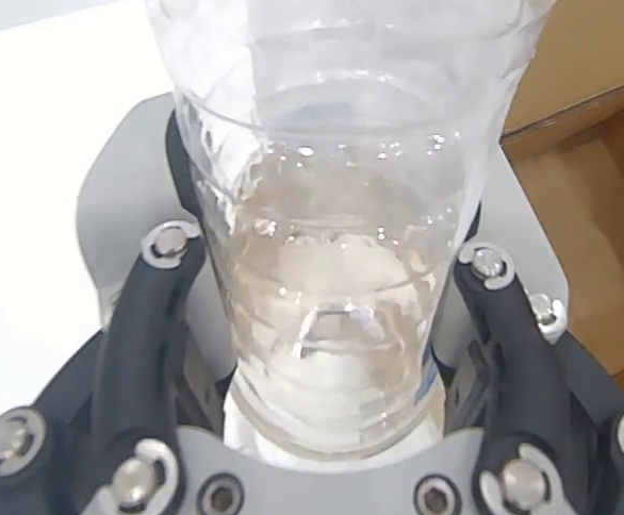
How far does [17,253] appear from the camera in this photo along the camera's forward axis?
0.500 m

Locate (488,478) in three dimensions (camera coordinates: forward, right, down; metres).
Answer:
(0.065, 0.021, 0.026)

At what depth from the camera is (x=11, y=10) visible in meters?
1.137

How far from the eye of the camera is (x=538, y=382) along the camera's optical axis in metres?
0.077

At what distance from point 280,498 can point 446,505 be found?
20 millimetres

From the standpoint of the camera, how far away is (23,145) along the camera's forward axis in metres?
0.506

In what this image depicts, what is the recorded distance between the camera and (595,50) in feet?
1.051

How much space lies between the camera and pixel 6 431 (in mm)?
81

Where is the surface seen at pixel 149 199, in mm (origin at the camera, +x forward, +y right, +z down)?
(105, -33, -12)

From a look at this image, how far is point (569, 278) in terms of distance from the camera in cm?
49.7

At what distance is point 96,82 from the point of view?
0.512 m

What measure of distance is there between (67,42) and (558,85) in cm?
48.7

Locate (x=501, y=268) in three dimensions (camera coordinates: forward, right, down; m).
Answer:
(0.096, 0.035, 0.002)

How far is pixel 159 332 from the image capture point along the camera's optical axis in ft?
0.280
